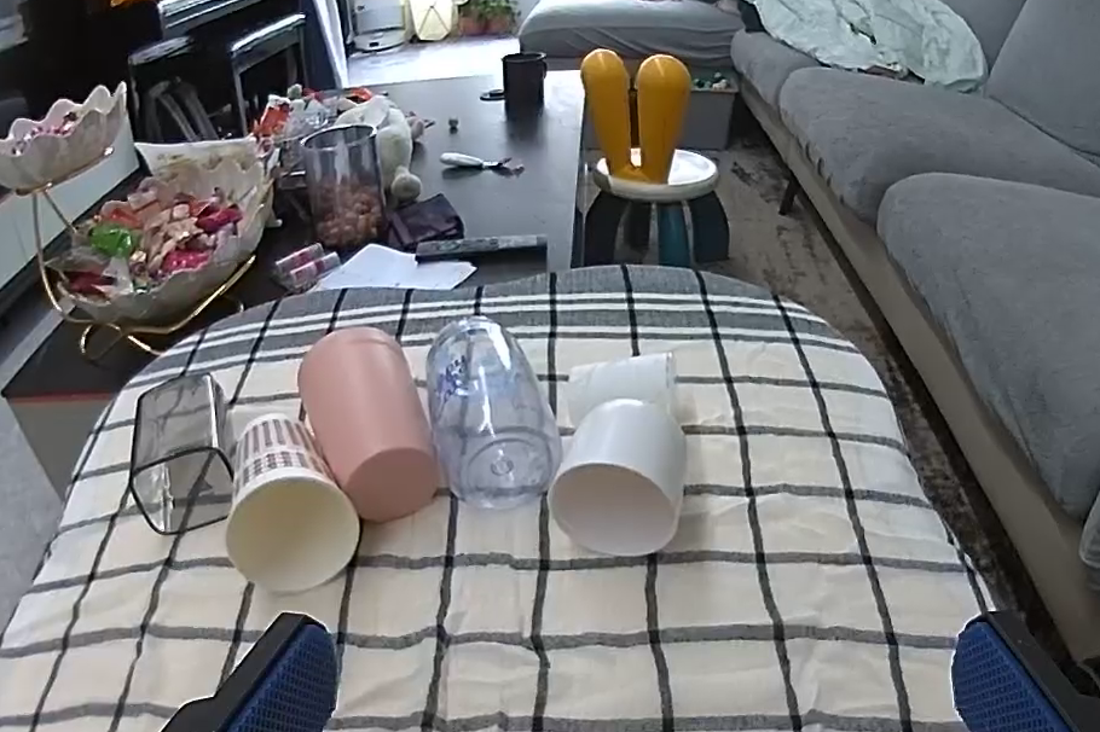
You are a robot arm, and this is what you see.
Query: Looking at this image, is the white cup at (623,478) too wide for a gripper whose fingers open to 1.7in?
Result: Yes.
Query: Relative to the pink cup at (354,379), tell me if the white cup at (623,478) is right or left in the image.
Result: Right.
